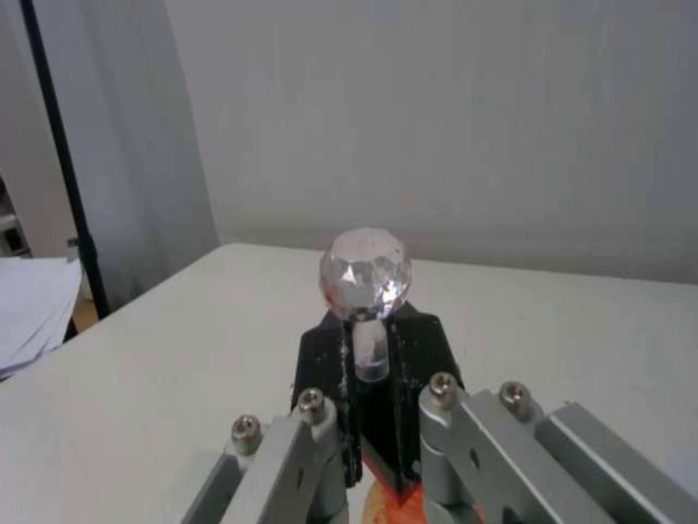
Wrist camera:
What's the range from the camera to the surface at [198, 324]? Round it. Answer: The camera is 39 cm from the surface at [198, 324].
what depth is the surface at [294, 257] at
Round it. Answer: The camera is 49 cm from the surface at [294, 257].
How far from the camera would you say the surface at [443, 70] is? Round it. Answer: Approximately 36 cm.
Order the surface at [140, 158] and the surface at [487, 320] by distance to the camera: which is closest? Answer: The surface at [487, 320] is nearer the lens.
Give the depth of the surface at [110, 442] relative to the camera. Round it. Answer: The camera is 27 cm from the surface at [110, 442].
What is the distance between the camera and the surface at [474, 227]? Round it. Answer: Roughly 39 cm.
